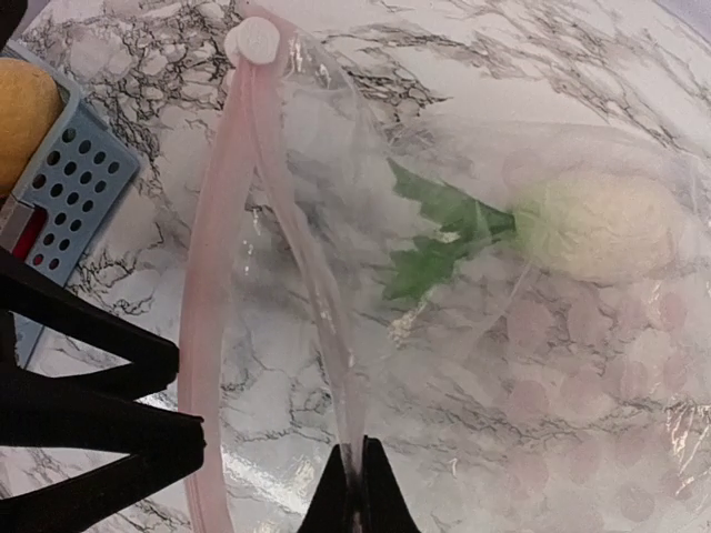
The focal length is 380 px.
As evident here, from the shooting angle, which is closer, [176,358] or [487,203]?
[176,358]

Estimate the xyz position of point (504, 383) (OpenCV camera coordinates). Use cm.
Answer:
(8.5, 6.5, 18.8)

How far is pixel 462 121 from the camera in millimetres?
222

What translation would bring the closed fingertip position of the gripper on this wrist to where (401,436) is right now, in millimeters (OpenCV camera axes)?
(26, 40, 92)

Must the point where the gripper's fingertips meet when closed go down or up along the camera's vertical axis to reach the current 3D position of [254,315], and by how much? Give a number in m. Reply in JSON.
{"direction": "up", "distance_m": 0.023}

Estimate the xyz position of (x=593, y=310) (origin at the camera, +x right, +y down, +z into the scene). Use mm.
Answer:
(144, 27, 192)

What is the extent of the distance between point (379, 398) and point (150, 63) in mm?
298

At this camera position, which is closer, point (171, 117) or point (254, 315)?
point (254, 315)

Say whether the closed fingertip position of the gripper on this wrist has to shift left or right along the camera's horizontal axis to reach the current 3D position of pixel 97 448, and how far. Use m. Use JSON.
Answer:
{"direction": "left", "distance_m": 0.053}

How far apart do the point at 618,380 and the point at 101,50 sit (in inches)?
18.84

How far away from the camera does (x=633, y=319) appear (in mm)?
188

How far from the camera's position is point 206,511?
0.586 ft

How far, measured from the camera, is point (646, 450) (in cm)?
16.9

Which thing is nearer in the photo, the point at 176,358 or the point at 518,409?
the point at 176,358

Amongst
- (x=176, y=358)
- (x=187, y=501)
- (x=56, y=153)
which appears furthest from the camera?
(x=187, y=501)

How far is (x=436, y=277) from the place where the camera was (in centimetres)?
20.0

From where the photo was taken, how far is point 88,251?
221 millimetres

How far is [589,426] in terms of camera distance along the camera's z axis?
0.582ft

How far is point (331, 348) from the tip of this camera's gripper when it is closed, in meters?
0.105

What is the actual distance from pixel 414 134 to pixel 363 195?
0.052 m

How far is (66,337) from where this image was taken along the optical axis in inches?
8.25

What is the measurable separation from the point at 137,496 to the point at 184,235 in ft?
0.564

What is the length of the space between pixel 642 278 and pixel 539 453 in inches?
4.97

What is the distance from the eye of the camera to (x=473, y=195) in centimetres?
21.0

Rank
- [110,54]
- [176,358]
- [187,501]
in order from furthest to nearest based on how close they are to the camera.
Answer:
[110,54] → [187,501] → [176,358]

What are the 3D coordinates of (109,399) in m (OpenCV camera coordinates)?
(-0.049, 0.028, 0.065)

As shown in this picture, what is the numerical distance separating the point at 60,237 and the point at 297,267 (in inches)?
5.91
